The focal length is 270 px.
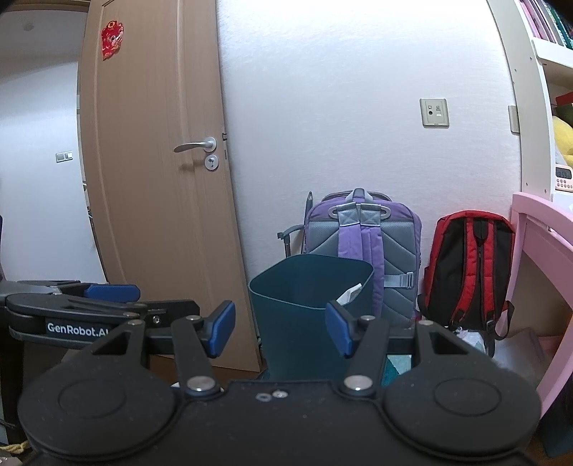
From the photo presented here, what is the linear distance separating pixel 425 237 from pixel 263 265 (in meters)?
0.624

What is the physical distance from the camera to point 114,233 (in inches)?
42.85

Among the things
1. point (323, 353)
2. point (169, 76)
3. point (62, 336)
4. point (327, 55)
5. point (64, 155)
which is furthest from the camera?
point (64, 155)

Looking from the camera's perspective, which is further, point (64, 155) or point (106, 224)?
point (64, 155)

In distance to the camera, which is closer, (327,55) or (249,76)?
(327,55)

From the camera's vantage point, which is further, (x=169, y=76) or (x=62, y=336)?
(x=169, y=76)

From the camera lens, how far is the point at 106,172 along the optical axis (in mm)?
996

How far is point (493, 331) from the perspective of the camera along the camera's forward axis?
58.3 centimetres

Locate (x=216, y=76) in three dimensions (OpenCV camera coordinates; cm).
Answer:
(-23.7, -60.4, 80.3)

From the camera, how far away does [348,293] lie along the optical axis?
496 millimetres

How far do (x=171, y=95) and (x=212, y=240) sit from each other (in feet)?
1.943

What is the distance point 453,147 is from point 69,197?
8.711ft

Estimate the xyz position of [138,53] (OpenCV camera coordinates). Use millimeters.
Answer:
(-614, -806, 789)

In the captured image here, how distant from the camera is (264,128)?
88.4cm

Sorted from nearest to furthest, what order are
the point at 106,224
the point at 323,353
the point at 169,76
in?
the point at 323,353, the point at 169,76, the point at 106,224

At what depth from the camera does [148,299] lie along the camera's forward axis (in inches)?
46.01

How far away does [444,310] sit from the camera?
26.09 inches

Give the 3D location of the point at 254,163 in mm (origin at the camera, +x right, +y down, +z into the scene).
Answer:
(-102, -293, 945)

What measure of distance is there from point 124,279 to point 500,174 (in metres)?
1.612

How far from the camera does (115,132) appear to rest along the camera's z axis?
3.041ft

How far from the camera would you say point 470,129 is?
23.26 inches

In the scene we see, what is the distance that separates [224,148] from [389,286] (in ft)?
2.267

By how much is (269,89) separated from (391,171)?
0.506 m
